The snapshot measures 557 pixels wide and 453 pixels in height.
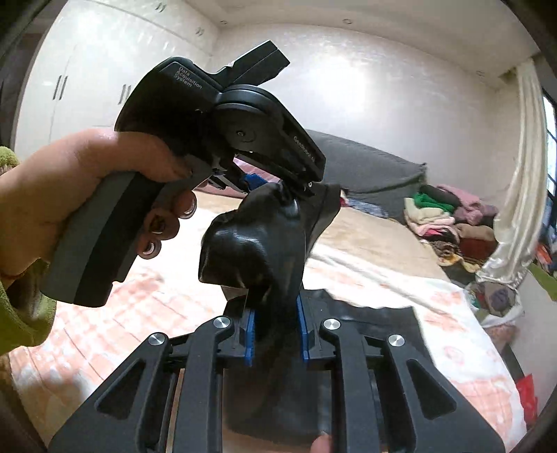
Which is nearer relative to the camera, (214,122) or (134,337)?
(214,122)

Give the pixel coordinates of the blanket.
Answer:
[435,314]

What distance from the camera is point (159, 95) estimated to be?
2.69 inches

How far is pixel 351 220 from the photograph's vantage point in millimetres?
1273

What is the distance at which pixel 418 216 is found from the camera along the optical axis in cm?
141.4

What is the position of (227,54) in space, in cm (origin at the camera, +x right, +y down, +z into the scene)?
(-68.3, -242.9, 217.4)

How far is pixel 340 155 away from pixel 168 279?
194.4 centimetres

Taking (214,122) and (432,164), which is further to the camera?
(432,164)

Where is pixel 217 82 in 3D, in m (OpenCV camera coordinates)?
(-0.030, -0.076, 0.088)

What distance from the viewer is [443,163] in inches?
65.17

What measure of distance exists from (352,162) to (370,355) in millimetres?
2071

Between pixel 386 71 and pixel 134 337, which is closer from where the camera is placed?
pixel 134 337

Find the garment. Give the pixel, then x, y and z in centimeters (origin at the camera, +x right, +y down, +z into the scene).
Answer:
(258, 254), at (-0.8, 1.0, 9.0)

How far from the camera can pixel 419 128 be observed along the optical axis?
1696 mm

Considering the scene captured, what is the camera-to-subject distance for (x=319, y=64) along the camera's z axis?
1.918 metres

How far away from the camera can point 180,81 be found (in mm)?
69

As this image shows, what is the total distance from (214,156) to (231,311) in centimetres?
7.9

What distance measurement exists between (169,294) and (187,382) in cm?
32.2

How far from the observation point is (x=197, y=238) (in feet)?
1.756
